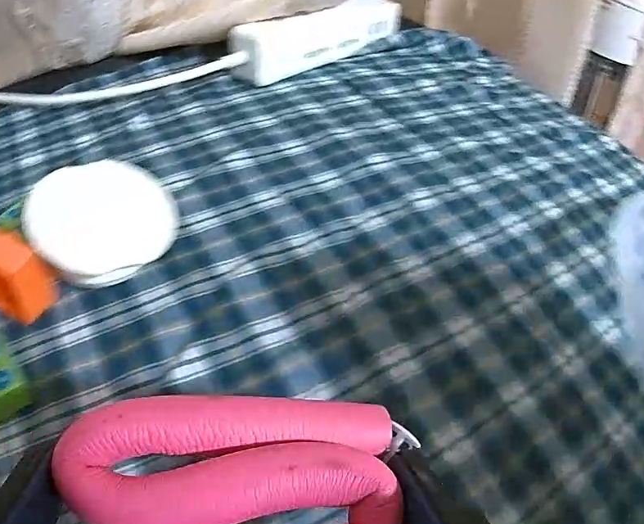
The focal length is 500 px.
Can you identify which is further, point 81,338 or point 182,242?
point 182,242

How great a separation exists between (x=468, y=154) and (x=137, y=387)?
0.816 feet

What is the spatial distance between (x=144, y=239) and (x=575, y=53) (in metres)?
0.535

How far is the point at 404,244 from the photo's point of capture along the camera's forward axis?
0.806 feet

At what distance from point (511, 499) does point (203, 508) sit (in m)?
0.120

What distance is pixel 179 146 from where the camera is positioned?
0.964ft

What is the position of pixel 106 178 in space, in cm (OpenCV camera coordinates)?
(-9.6, -4.0, 21.4)

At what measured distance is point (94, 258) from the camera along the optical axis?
7.40 inches

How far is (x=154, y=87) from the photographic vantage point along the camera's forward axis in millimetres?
324

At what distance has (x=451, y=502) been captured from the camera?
9.0 centimetres

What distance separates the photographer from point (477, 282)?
233 mm

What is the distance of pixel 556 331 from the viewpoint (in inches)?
8.56

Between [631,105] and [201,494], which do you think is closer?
[201,494]

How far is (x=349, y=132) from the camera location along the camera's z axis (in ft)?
1.047

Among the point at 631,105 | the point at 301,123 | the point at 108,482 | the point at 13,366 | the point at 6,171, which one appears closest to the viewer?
the point at 108,482

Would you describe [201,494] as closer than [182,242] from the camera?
Yes

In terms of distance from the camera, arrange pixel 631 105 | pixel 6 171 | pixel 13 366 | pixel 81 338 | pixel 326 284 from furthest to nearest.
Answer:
pixel 631 105 → pixel 6 171 → pixel 326 284 → pixel 81 338 → pixel 13 366

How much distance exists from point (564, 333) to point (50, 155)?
0.308m

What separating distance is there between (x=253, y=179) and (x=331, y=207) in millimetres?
47

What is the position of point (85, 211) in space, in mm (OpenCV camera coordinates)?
(-100, -23, 198)

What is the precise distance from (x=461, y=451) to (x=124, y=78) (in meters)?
0.357

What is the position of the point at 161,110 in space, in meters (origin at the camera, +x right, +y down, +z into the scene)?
(-0.107, -0.108, 0.329)

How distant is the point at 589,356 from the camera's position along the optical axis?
20.9 centimetres
